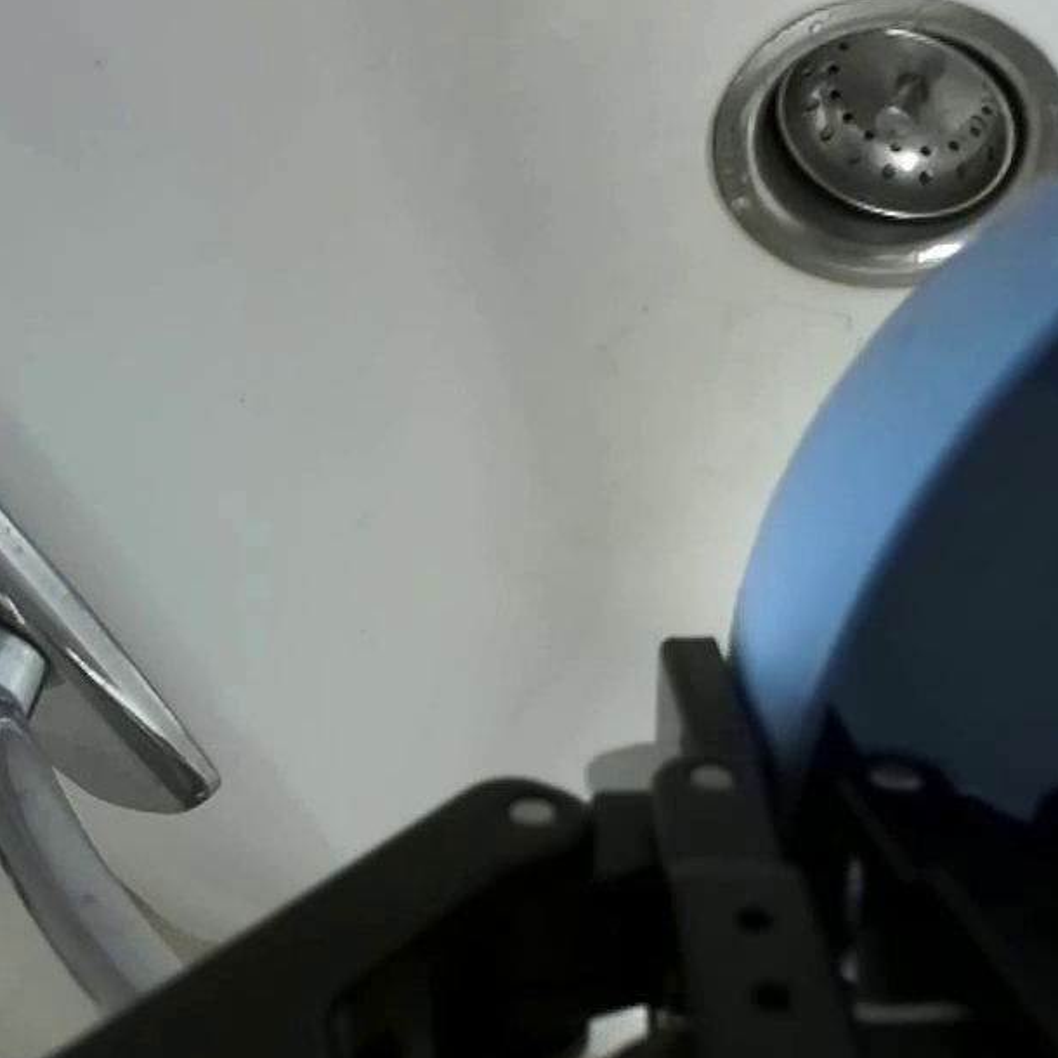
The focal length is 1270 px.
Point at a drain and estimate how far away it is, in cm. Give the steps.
Location: (892, 120)
Edges: (748, 232), (1011, 31)
Apparent span = sqrt((1011 - 748)^2 + (232 - 31)^2) = 331 px
True span: about 11.3 cm
Depth = focal length * true span / apparent span = 1270 * 11.3 / 331 = 43.4 cm
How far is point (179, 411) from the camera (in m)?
0.391
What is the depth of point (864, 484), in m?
0.132
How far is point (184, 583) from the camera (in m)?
0.415
